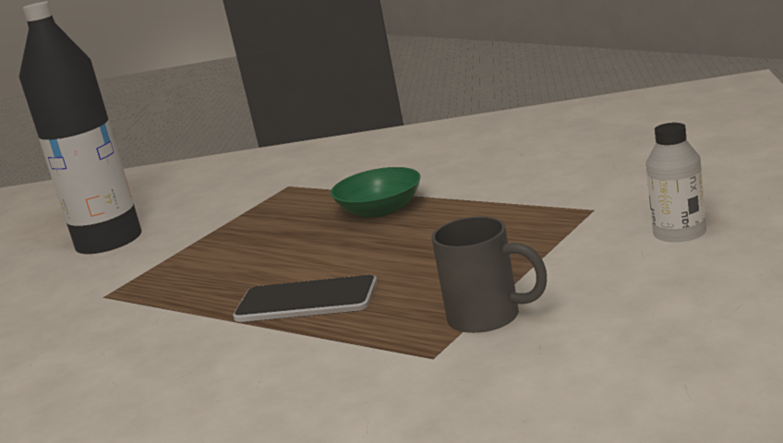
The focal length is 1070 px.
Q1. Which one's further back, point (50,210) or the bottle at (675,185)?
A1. point (50,210)

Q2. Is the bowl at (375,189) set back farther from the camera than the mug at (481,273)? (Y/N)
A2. Y.

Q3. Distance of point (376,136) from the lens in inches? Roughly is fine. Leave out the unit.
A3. 63

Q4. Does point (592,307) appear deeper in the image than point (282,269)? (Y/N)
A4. N.

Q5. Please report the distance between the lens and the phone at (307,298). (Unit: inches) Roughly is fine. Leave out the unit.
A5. 43

